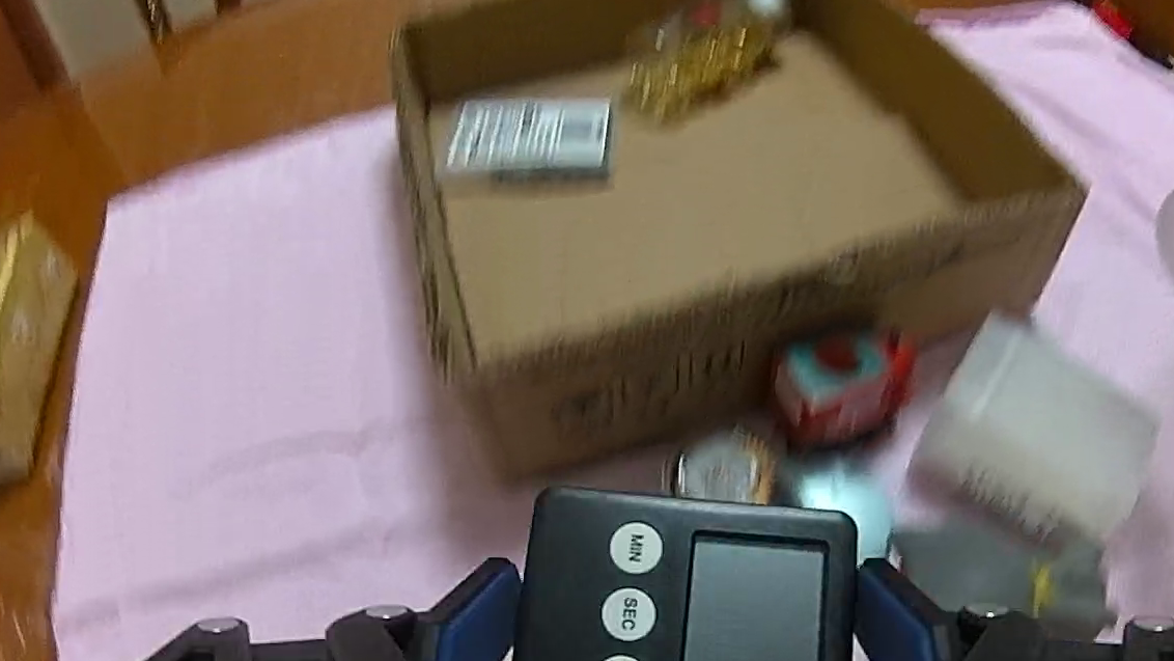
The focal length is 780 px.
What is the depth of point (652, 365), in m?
0.26
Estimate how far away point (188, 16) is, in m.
1.44
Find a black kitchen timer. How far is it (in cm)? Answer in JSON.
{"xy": [683, 620], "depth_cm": 13.5}
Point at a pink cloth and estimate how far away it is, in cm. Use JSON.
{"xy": [263, 337], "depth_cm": 32.8}
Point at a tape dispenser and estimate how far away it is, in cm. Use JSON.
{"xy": [725, 467], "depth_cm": 26.1}
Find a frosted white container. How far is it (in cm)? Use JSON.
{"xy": [1031, 446], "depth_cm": 25.3}
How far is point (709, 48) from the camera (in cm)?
38.5
